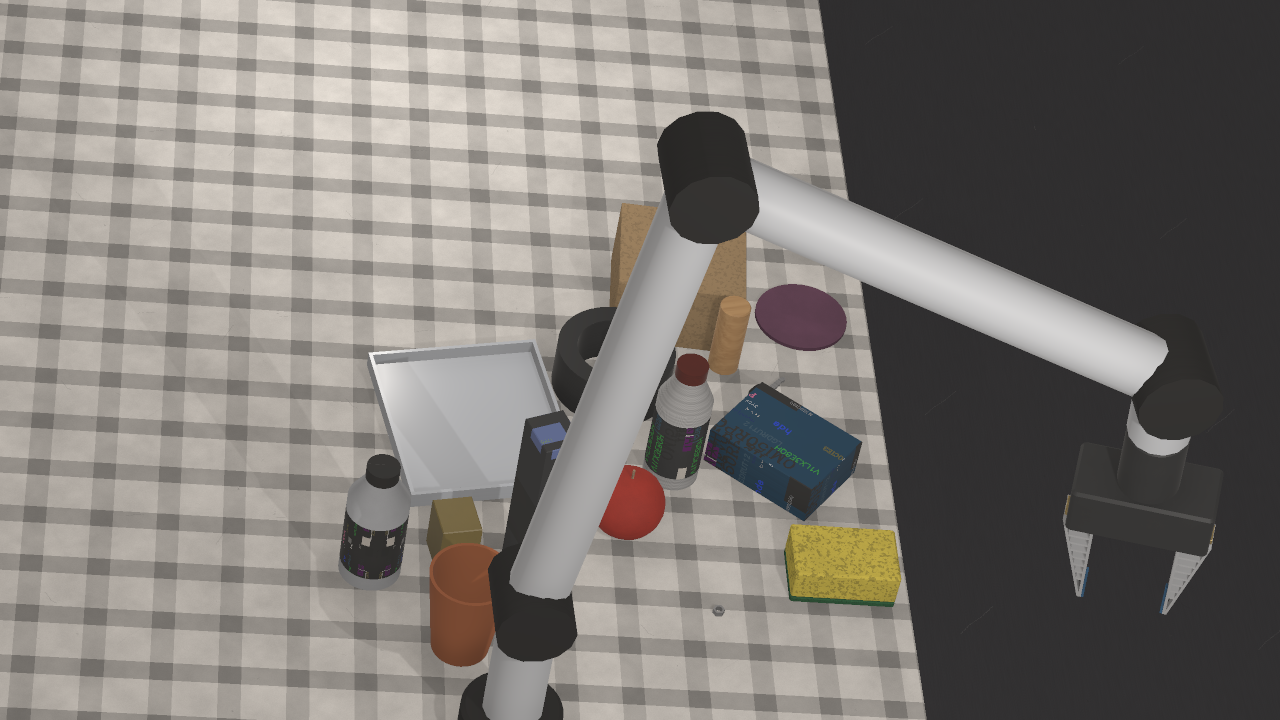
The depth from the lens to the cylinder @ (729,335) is three hundred fifty-one centimetres.
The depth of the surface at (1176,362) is two hundred eighty-seven centimetres.
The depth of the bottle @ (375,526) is three hundred twenty-two centimetres.
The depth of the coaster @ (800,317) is three hundred sixty-two centimetres.
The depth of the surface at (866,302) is four hundred seventy-two centimetres.
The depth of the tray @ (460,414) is three hundred forty-five centimetres.
